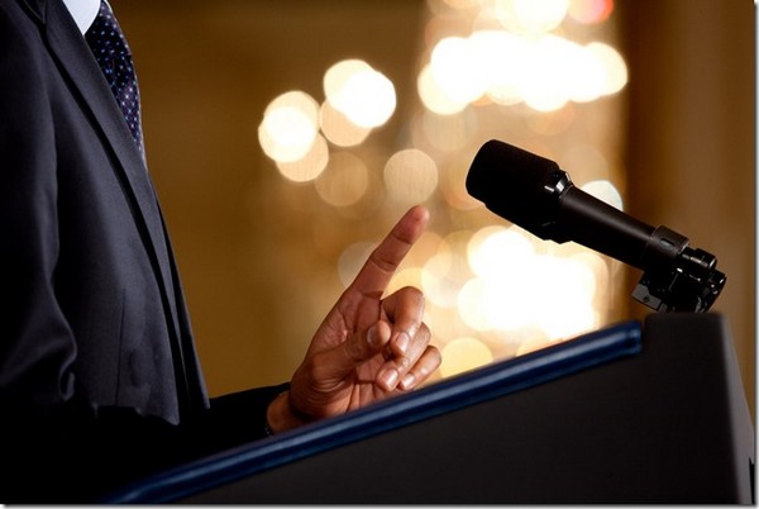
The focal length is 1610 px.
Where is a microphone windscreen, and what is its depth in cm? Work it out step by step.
Location: (515, 185)
Opposite edges: (476, 155), (554, 215)
Apparent span = √((554 − 476)² + (215 − 155)²) = 98 px
Real span ≈ 7.3 cm
Depth = focal length × real span ÷ apparent span = 1610 × 7.3 ÷ 98 = 119.9 cm
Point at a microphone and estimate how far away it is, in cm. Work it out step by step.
Location: (593, 226)
Opposite edges: (475, 160), (717, 294)
Apparent span = √((717 − 475)² + (294 − 160)²) = 277 px
Real span ≈ 19.4 cm
Depth = focal length × real span ÷ apparent span = 1610 × 19.4 ÷ 277 = 112.8 cm
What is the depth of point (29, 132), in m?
1.17
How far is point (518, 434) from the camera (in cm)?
87.0
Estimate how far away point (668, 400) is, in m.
0.87
